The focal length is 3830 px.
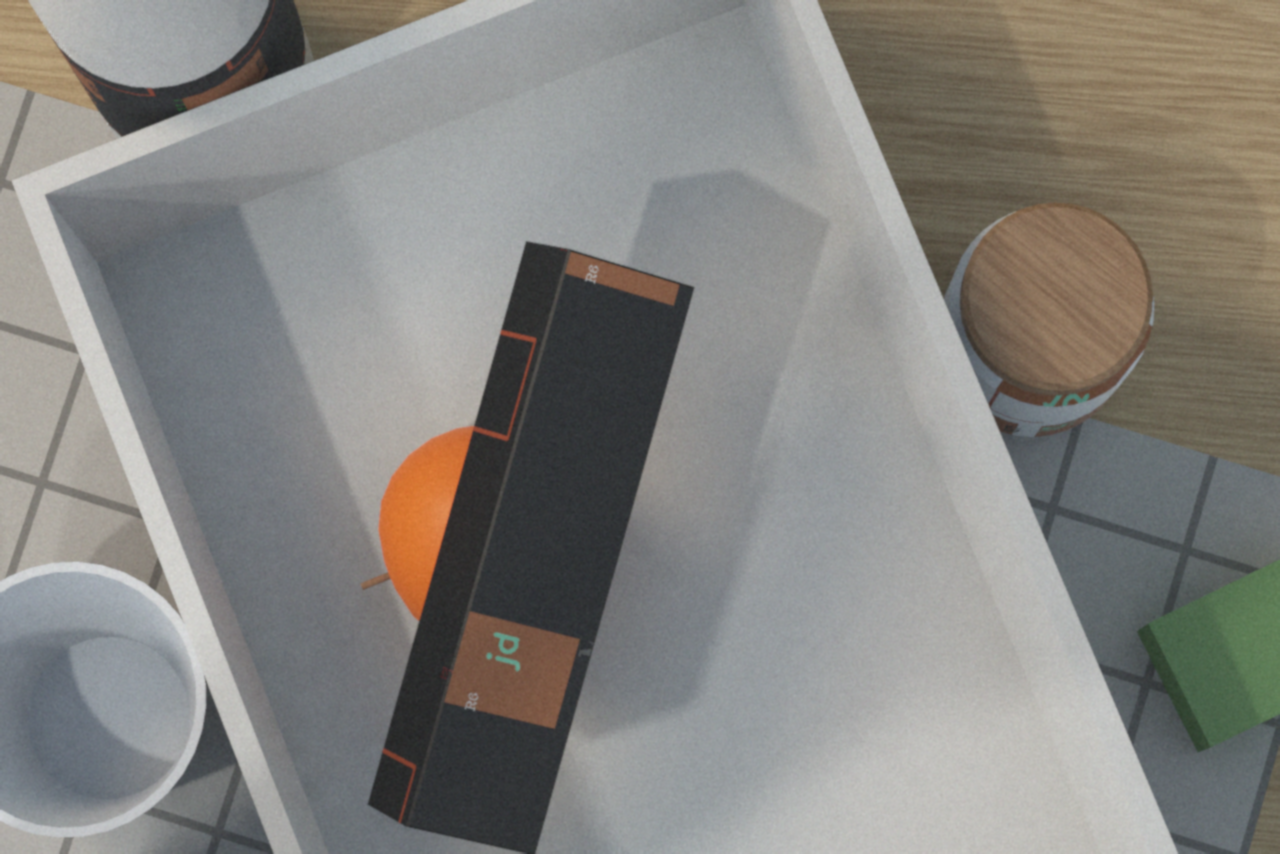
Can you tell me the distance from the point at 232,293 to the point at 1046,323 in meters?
0.290

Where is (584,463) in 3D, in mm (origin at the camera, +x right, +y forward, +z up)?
(-18, 1213, -12)

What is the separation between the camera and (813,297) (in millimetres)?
1331

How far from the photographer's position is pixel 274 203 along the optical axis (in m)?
1.336

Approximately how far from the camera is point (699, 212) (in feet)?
4.381

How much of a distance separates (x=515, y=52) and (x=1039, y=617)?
0.849 feet

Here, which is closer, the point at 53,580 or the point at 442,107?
the point at 53,580

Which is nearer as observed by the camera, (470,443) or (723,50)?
(470,443)

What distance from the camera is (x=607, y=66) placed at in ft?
4.405

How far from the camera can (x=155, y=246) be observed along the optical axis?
4.377ft

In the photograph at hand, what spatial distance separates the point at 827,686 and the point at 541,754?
5.30 inches

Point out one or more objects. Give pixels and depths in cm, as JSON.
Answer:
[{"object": "jar", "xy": [1051, 315], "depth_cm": 123.4}, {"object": "cup", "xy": [91, 699], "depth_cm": 131.1}]

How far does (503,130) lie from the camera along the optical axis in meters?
1.340

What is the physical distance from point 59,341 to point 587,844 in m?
0.254

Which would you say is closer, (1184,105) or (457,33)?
(457,33)

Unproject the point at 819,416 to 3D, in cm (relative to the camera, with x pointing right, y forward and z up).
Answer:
(6.2, 132.5, 0.4)

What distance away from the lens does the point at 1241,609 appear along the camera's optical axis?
4.222ft

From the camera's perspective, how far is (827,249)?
4.375ft
